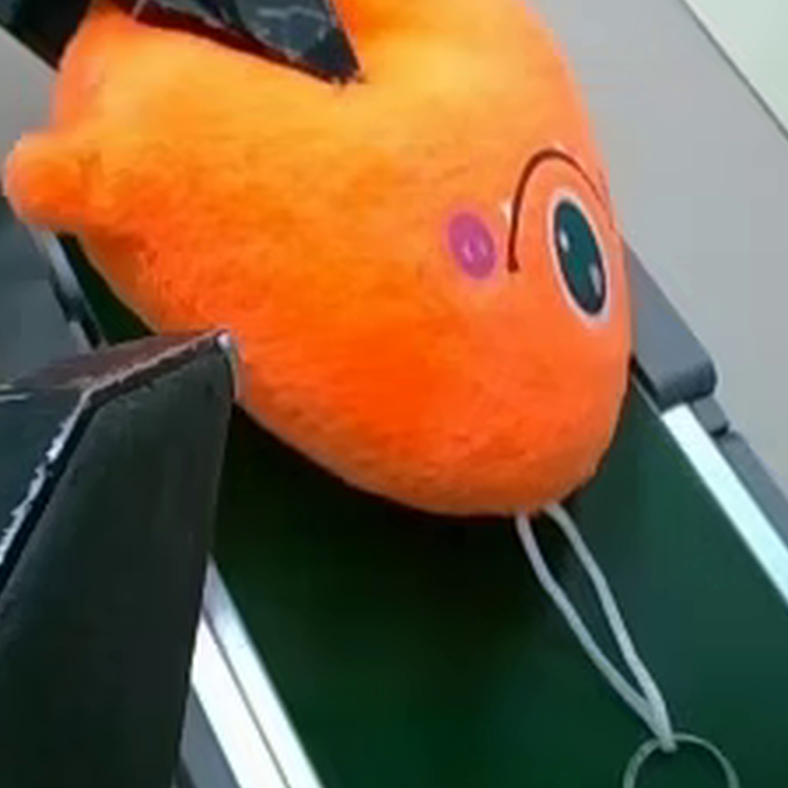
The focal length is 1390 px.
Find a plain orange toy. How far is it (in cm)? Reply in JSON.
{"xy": [397, 236], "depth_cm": 18.5}
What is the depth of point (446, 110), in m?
0.195
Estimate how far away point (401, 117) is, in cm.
19.0
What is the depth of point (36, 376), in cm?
8.2
